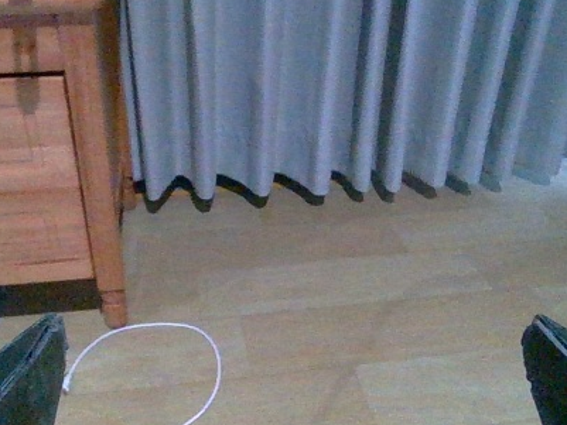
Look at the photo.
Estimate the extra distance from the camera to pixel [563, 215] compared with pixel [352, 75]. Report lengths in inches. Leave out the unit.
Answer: 10.5
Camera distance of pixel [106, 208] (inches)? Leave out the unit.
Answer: 28.8
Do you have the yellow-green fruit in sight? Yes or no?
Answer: no
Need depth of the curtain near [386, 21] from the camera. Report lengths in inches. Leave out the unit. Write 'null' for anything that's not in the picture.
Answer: 37.7
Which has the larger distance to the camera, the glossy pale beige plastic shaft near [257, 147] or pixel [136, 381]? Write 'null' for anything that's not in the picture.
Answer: null
